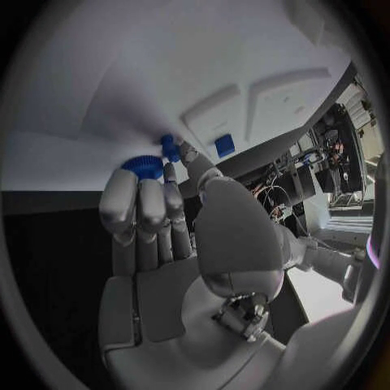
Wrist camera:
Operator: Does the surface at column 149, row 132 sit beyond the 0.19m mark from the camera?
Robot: No.
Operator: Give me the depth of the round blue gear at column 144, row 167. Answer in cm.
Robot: Approximately 11.5cm.
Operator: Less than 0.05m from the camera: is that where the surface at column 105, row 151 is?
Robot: No.
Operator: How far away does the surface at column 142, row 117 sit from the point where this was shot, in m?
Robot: Approximately 0.069m.
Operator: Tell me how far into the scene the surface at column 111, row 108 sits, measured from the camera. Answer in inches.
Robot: Approximately 1.9in.
